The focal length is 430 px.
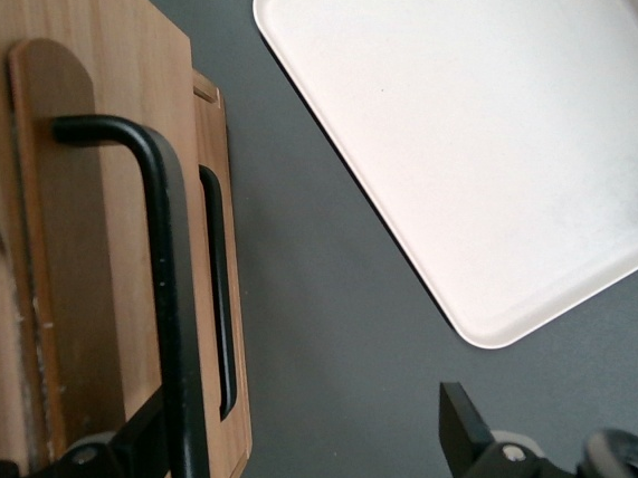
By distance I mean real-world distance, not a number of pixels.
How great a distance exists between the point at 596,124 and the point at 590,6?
0.313 feet

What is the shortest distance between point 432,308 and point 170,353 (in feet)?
0.987

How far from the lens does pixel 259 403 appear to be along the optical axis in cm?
41.3

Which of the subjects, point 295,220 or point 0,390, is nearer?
point 0,390

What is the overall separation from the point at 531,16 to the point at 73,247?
0.380 meters

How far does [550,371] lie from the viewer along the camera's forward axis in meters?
0.373

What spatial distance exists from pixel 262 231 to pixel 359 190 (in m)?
0.096

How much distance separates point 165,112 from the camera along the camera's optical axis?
204 mm

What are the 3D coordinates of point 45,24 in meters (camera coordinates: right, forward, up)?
(-0.087, 0.140, 0.069)

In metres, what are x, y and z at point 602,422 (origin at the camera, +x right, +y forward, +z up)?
(0.254, 0.371, -0.165)

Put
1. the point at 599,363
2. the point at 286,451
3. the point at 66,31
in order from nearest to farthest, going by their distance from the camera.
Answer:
the point at 66,31, the point at 599,363, the point at 286,451

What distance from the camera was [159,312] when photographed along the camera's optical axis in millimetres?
121

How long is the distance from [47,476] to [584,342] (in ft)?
1.312

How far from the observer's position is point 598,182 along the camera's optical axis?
35.3 cm

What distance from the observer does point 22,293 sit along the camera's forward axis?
12.2cm

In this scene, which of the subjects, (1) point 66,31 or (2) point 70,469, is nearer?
(2) point 70,469

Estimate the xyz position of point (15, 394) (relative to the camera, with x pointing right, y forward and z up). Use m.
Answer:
(-0.082, 0.117, -0.042)

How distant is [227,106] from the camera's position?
390 mm

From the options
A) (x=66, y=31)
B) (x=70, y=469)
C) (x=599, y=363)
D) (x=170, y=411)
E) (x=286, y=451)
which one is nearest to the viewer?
(x=70, y=469)

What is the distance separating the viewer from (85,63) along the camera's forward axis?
0.507 ft

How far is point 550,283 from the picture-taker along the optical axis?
1.200ft

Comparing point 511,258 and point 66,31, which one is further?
point 511,258

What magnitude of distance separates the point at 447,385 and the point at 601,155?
317 mm
